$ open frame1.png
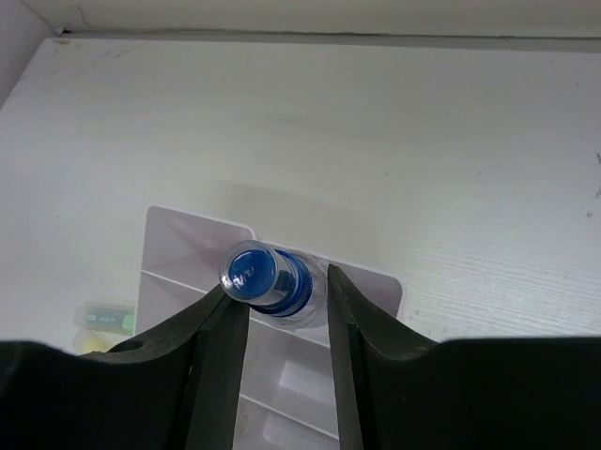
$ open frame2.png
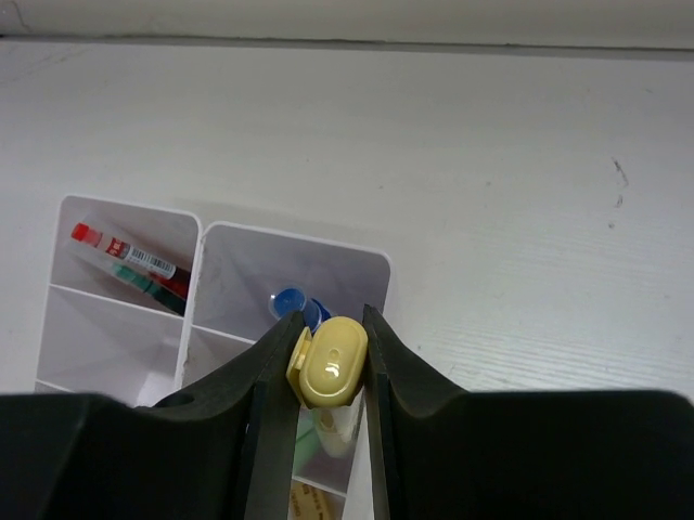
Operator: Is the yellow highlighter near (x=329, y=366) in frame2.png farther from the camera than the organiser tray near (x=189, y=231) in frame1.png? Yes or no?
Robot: No.
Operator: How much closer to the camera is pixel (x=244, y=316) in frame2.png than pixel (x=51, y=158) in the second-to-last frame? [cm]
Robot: 28.7
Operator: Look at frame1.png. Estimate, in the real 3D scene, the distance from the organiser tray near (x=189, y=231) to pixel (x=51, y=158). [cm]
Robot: 38.4
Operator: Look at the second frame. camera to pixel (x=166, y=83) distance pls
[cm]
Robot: 47.5
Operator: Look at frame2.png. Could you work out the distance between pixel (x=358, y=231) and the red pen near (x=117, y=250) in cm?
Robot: 17.4
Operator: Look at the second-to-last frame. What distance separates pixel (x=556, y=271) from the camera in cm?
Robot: 29.8
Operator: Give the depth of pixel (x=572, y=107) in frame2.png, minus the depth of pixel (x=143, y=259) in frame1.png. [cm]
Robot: 7.6
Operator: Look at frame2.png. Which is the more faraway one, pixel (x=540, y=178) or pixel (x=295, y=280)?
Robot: pixel (x=540, y=178)
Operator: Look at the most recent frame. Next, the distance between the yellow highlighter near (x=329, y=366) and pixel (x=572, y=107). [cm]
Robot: 35.1
